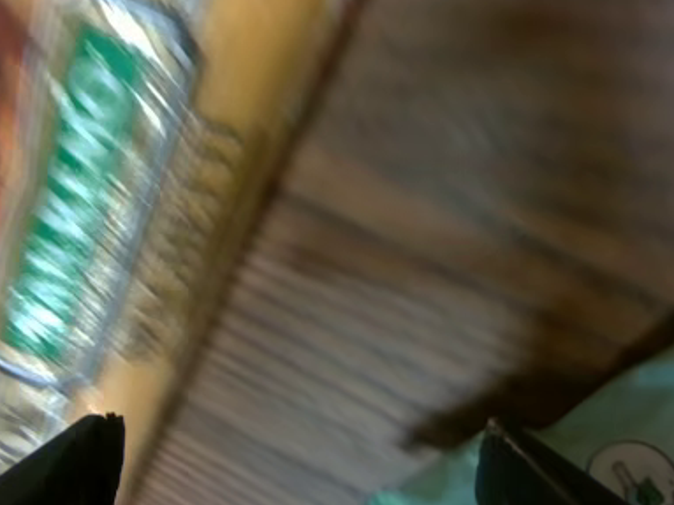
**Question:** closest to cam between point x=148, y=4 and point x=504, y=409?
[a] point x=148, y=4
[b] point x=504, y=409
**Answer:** a

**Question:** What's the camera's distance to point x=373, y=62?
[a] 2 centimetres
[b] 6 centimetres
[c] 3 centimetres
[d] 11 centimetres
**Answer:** d

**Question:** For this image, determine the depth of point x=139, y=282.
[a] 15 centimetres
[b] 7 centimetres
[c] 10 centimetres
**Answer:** c

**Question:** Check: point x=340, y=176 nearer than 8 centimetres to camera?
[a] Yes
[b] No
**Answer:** b

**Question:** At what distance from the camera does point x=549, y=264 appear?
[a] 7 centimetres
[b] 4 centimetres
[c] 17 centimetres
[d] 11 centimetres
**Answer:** d

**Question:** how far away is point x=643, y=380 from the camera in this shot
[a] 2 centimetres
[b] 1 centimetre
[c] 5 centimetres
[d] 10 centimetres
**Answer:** d

